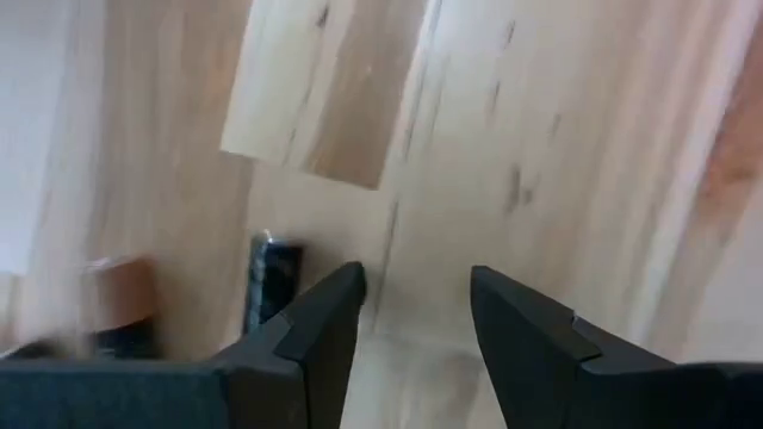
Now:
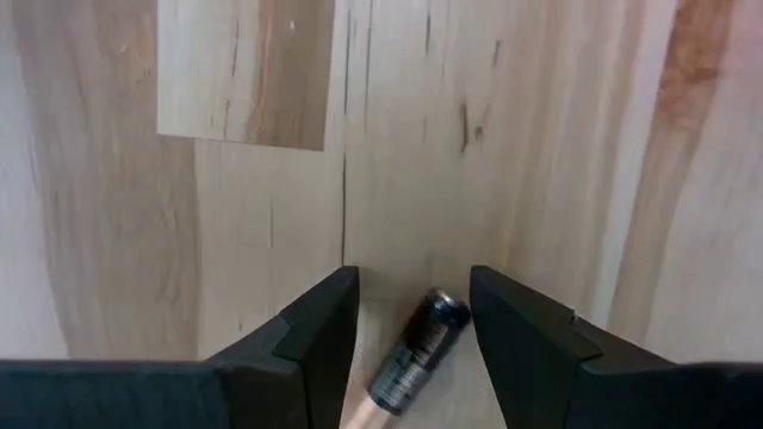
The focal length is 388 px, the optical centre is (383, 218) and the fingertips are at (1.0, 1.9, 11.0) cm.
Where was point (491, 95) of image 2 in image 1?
[543, 165]
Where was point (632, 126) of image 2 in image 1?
[672, 208]
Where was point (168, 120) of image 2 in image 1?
[233, 140]
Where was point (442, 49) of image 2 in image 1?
[506, 115]
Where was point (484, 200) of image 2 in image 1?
[527, 249]
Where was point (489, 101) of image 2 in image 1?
[540, 170]
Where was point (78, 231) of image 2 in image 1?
[121, 229]
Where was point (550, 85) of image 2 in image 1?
[600, 161]
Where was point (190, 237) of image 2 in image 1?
[232, 248]
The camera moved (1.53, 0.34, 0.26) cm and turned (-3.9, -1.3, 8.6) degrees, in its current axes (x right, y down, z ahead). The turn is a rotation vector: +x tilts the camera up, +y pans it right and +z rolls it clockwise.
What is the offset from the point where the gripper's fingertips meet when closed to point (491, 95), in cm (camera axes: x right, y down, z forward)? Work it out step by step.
Same point in image 1: (543, 165)
Lens distortion: small
With the camera's turn undone = (543, 165) rotated by (3.9, 1.3, -8.6) degrees = (544, 113)
Parallax in x = 544 - 491 = 53 px
Pixels from centre = 544 - 383 = 161 px
Depth = (focal length * move right - pixels from centre * move ahead) / parallax = (388 * 1.53 - 161 * 0.26) / 53 = (593.64 - 41.86) / 53 = 551.78 / 53 = 10.4 cm
Right of the camera = (x - centre x) * depth / focal length = (491 - 383) * 10.4 / 388 = 2.9 cm
Down from the camera = (y - centre y) * depth / focal length = (95 - 218) * 10.4 / 388 = -3.3 cm
Offset = (right, down, depth) - fingertips = (2.9, -3.3, 10.4) - (1.0, 1.9, 11.0) = (1.9, -5.2, -0.6) cm
Between the fingers? no
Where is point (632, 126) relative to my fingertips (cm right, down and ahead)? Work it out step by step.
Same point in image 1: (672, 208)
Lens distortion: small
With the camera's turn undone = (672, 208) rotated by (3.9, 1.3, -8.6) degrees = (681, 136)
Parallax in x = 681 - 632 = 49 px
Pixels from centre = 681 - 383 = 298 px
Depth = (focal length * move right - pixels from centre * move ahead) / parallax = (388 * 1.53 - 298 * 0.26) / 49 = (593.64 - 77.48) / 49 = 516.16 / 49 = 10.5 cm
Right of the camera = (x - centre x) * depth / focal length = (632 - 383) * 10.5 / 388 = 6.7 cm
Down from the camera = (y - centre y) * depth / focal length = (126 - 218) * 10.5 / 388 = -2.5 cm
Offset = (right, down, depth) - fingertips = (6.7, -2.5, 10.5) - (1.0, 1.9, 11.0) = (5.7, -4.4, -0.5) cm
Between the fingers? no
